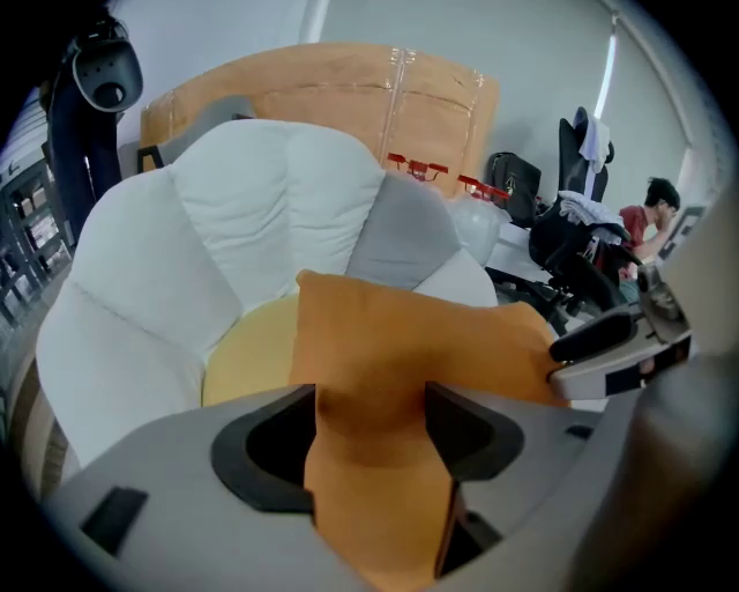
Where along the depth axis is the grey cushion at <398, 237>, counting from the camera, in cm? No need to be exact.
That's 37 centimeters.
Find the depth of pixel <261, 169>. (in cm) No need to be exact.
The depth is 25 centimeters.
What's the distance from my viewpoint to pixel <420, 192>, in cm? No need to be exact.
37 centimeters from the camera.
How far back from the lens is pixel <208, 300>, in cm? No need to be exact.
It's roughly 24 centimeters from the lens.
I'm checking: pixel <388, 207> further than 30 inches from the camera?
No
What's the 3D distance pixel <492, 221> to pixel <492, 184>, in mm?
Approximately 488 millimeters.
